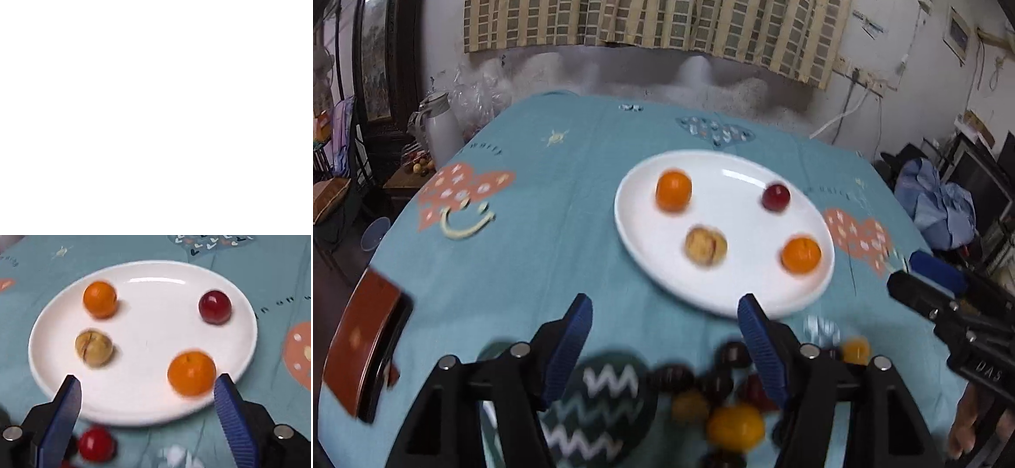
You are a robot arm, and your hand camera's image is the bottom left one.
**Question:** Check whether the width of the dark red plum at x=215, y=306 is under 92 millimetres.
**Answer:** Yes

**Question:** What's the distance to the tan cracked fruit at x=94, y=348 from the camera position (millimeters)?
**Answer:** Roughly 273 millimetres from the viewpoint.

